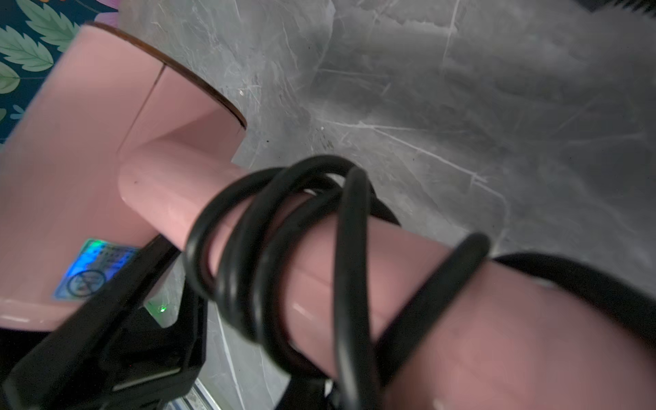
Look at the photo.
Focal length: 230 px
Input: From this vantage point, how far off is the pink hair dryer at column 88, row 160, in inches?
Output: 3.6
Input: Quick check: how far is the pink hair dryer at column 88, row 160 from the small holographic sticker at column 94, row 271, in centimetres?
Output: 4.5
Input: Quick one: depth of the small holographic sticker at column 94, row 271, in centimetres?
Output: 10.0
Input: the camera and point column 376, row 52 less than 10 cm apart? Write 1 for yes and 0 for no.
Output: 0
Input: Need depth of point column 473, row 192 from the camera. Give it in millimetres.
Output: 153
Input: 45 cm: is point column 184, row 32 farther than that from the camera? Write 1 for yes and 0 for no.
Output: 0
